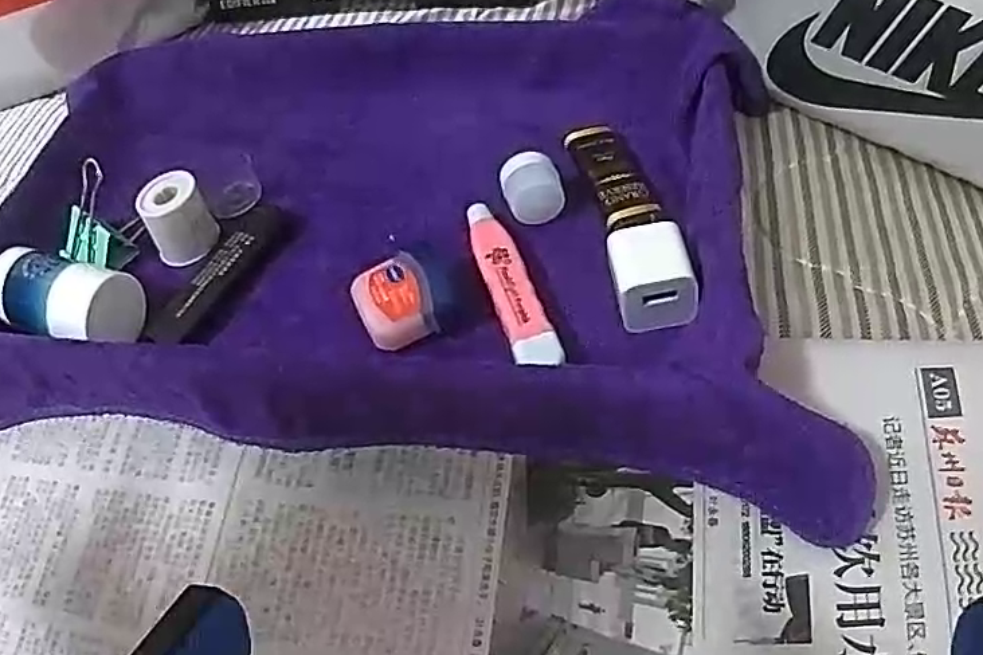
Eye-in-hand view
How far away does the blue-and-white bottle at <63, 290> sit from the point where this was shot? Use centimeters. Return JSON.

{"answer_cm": 27.4}

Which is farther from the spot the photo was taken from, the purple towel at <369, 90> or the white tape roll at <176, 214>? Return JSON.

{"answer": "purple towel"}

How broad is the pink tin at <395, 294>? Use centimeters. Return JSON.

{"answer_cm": 4.0}

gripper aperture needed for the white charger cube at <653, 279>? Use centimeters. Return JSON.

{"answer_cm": 2.8}

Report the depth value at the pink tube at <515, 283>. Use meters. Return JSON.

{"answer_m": 0.299}

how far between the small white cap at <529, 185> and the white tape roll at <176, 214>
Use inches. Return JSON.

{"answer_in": 5.9}

